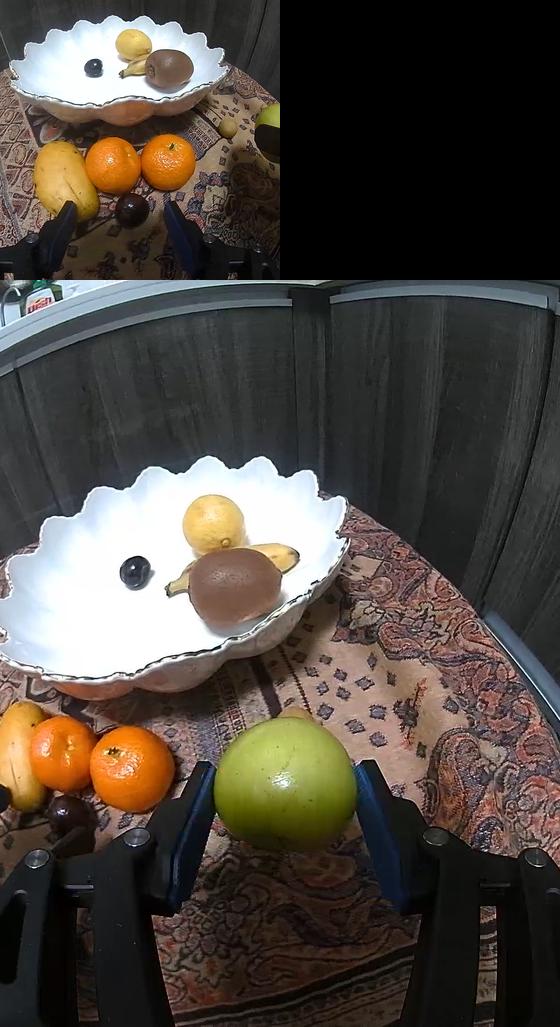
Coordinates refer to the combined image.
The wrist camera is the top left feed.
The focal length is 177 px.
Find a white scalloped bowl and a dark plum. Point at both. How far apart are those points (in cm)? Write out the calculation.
White scalloped bowl: at (53, 58), depth ≈ 24.1 cm
Dark plum: at (131, 209), depth ≈ 12.4 cm
Gap across the image ≈ 23.2 cm
Depth gap = 24.1 - 12.4 = 11.7 cm
Straight-line distance = sqrt(gap across the image^2 + depth gap^2) = sqrt(23.2^2 + 11.7^2) = 26.0 cm
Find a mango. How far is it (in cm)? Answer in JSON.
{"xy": [64, 179], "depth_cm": 12.9}
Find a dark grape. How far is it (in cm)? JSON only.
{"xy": [93, 67], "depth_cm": 22.9}
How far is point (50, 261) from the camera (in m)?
0.065
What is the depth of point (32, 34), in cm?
33.9
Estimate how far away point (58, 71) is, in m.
0.240
